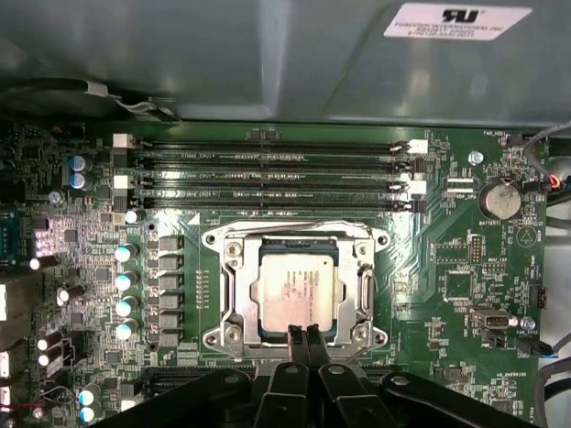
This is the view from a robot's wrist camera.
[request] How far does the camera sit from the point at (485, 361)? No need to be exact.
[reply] Roughly 21 centimeters.
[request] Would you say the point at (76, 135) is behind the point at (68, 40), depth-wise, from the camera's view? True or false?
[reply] true
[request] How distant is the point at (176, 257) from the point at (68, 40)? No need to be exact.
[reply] Straight line: 11 centimeters.
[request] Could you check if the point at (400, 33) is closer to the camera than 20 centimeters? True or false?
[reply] true
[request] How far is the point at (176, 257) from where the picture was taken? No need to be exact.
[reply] Around 19 centimeters.
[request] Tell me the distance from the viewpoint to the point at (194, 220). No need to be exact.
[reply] Its depth is about 20 centimeters.
